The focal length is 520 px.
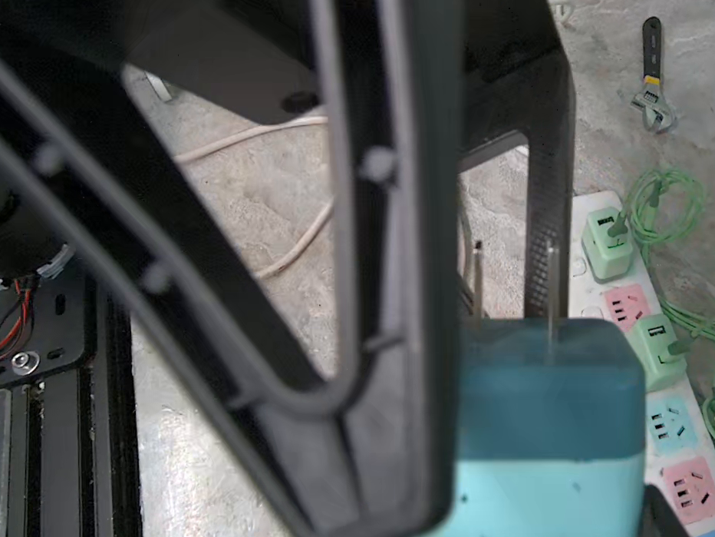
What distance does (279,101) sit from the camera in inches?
4.56

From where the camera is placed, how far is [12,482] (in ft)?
1.402

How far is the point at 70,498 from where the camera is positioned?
41.8cm

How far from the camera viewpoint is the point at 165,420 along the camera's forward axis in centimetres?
43.0

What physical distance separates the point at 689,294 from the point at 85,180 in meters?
0.461

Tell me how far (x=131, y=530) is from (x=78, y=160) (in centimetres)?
40.0

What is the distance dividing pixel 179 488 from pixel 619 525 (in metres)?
0.380

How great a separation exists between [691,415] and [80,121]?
1.314ft

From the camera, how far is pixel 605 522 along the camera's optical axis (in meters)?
0.075

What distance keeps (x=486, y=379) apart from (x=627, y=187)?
0.446 meters

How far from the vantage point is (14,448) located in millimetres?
436

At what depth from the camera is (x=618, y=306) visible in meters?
0.374

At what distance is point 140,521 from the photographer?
411 mm

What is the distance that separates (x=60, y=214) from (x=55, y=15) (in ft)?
0.067

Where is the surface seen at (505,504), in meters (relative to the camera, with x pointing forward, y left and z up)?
(0.078, -0.023, -0.033)

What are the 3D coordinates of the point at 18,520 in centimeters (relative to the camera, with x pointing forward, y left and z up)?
(41.8, 19.8, -14.3)

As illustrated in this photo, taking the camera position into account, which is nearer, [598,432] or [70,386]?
[598,432]

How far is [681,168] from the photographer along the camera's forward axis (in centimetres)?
44.4

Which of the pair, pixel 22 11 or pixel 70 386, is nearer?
pixel 22 11

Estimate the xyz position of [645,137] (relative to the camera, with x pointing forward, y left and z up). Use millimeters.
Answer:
(464, -289, 123)
